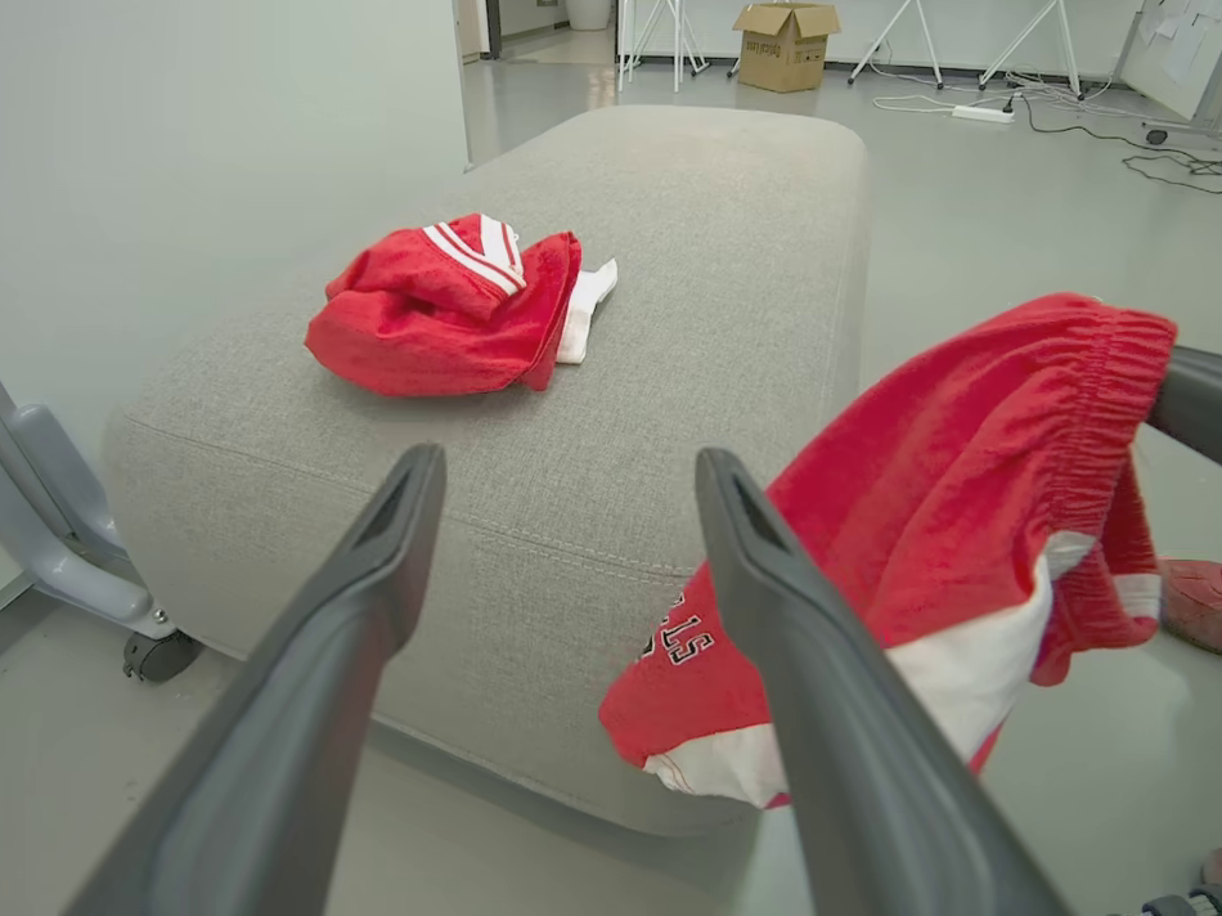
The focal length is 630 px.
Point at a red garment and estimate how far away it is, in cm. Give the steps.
Pixel: (439, 322)
Edge pixels: (329, 283), (561, 331)
Size in the image = √((561 - 329)² + (331 - 283)²) = 237 px
Physical size ≈ 14.7 cm
Depth = focal length × physical size / size in the image = 630 × 14.7 / 237 = 39.1 cm
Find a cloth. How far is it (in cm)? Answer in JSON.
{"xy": [958, 502], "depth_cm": 16.8}
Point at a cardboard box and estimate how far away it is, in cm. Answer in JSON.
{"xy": [787, 30], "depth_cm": 278.4}
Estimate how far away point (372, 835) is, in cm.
52.7
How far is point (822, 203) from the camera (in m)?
0.725
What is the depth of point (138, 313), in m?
0.729
